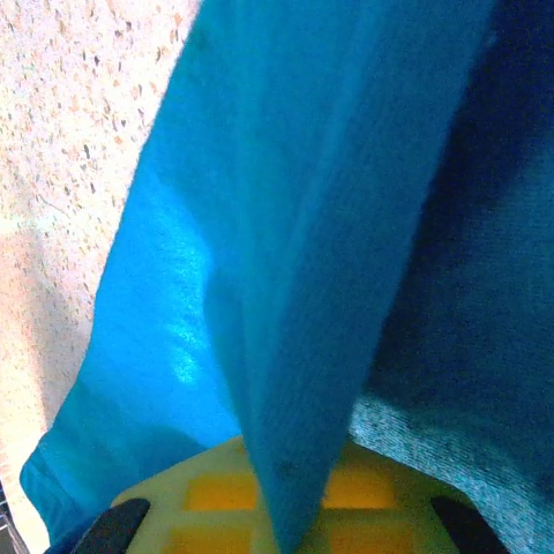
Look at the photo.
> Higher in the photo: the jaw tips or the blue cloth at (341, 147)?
the blue cloth at (341, 147)
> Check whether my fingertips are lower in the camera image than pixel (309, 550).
no
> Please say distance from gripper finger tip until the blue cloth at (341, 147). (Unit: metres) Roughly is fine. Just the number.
0.06
